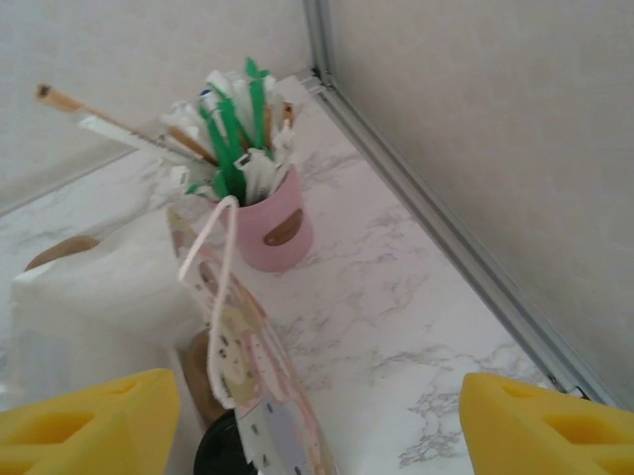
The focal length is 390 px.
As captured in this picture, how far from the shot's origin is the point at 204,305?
227 mm

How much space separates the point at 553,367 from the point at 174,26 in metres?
0.669

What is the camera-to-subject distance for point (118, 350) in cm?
33.3

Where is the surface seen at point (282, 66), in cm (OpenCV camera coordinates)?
(-6.2, -31.7, 70.8)

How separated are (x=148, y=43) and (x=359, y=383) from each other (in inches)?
21.81

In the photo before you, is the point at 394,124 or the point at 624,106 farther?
the point at 394,124

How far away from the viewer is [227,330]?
23.4 centimetres

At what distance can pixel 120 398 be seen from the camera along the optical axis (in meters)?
0.075

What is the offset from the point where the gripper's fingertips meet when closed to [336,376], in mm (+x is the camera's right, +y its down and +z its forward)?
(22, 120, 355)

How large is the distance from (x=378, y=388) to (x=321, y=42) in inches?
22.36

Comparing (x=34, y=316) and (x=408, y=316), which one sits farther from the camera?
(x=408, y=316)

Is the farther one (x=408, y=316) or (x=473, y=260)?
(x=473, y=260)

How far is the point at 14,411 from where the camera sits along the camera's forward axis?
0.071 metres

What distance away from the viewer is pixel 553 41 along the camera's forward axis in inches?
11.87

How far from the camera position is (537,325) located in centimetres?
45.6

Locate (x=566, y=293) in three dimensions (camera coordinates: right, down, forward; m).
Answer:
(0.278, 0.059, 0.430)

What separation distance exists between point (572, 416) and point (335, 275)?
43.9cm

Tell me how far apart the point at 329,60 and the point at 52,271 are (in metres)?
0.604

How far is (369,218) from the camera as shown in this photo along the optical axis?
542 millimetres

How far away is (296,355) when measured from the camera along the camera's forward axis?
466mm

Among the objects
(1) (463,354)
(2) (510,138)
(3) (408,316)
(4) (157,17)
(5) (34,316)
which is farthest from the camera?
(4) (157,17)

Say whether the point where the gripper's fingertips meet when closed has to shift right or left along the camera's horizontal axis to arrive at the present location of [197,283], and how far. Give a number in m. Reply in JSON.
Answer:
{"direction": "left", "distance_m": 0.073}

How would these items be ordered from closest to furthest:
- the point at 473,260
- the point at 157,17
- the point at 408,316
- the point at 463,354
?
the point at 463,354 < the point at 408,316 < the point at 473,260 < the point at 157,17

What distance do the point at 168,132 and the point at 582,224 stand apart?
1.342 ft

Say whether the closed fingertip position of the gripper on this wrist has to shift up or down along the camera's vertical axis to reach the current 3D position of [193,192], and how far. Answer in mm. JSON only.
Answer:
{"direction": "up", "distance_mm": 78}

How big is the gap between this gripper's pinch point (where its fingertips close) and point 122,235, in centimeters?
21.7

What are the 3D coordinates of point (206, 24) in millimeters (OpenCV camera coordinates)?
(-167, -328, 585)
